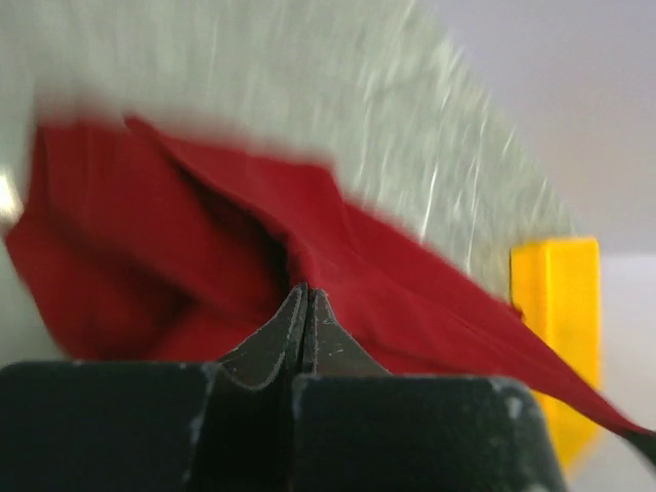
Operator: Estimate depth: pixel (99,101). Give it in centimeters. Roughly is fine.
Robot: 26 cm
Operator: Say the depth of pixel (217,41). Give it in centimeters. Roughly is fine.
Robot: 31 cm
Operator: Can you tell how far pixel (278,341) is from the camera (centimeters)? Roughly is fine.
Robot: 9 cm
